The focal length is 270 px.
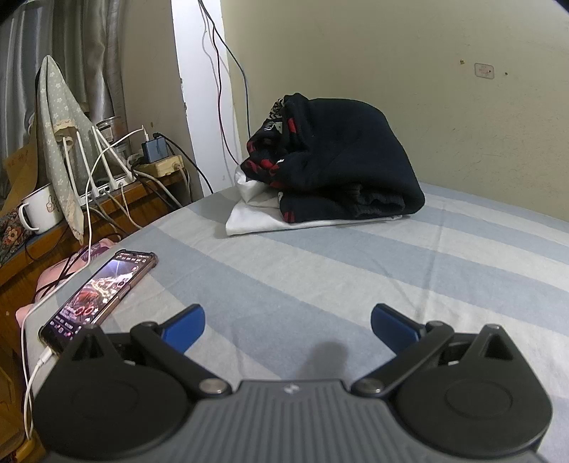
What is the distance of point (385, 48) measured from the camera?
36.3 cm

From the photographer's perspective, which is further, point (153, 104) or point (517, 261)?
point (153, 104)

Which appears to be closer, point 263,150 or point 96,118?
point 263,150

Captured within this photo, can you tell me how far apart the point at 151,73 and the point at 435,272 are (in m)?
0.78

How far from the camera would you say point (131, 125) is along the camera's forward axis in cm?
71.5

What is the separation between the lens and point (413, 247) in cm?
27.4

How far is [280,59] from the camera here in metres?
0.49

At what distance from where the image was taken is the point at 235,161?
27.34 inches

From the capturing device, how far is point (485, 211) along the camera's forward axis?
0.33m

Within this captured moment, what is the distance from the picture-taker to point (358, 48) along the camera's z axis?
39.0cm

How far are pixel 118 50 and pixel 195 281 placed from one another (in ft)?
2.85

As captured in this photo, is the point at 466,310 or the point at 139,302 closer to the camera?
the point at 466,310

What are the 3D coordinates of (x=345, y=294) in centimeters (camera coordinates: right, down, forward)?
(4.8, 4.7, 23.1)

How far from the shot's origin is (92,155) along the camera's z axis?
0.47m

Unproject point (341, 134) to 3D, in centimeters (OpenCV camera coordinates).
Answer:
(7.2, -15.5, 35.2)

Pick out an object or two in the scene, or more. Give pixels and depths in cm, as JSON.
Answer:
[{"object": "blue-and-white striped bed sheet", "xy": [356, 278], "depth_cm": 24.8}, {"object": "bundled black-and-red knit garment", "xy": [338, 164], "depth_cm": 31.8}]

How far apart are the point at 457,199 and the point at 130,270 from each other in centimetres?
49.7

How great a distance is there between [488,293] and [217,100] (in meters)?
0.68
